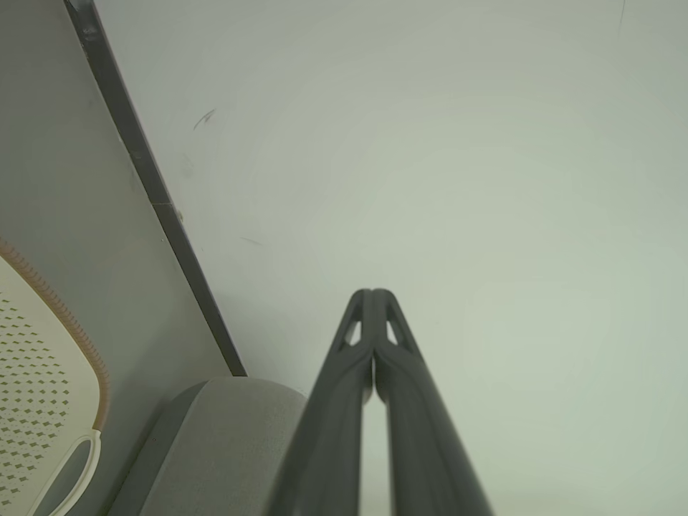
I need to know if pixel [516, 198] is closer than 80 centimetres to the camera.
Yes.
I need to know if pixel [683, 124] is closer than 17 centimetres to the camera.
No.
I need to know if pixel [631, 223] is closer than 19 centimetres to the camera.
No.
I need to know if pixel [620, 100] is closer than 80 centimetres to the camera.
Yes.
I need to know if pixel [193, 33] is closer than 23 centimetres to the camera.
No.
